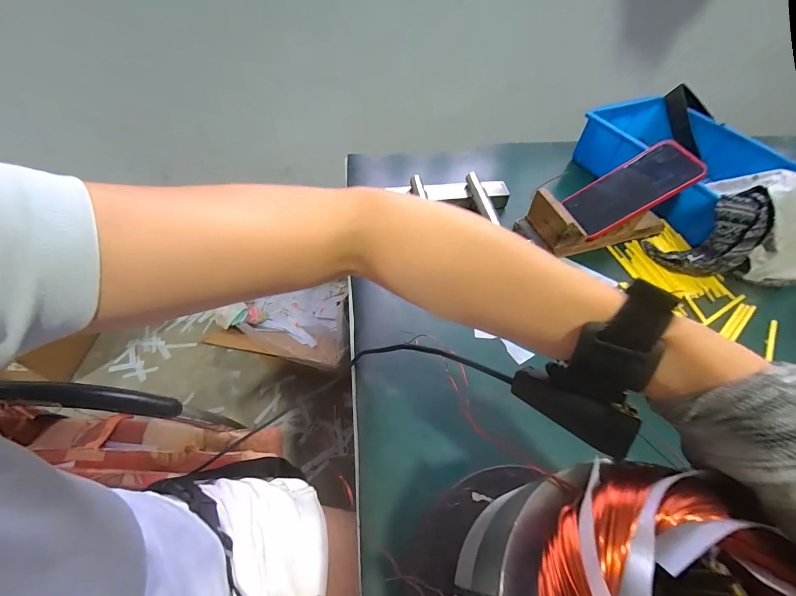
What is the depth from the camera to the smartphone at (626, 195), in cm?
49.4
